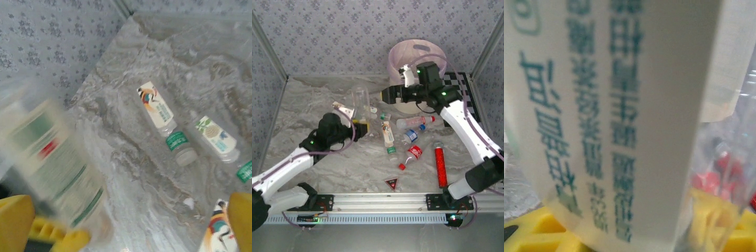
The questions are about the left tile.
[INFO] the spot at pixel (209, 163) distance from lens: 39 cm.
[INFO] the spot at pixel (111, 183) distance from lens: 49 cm.
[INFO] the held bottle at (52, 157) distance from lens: 14 cm.
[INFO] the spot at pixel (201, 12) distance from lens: 56 cm.
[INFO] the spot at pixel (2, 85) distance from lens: 62 cm.
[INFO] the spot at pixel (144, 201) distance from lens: 42 cm.
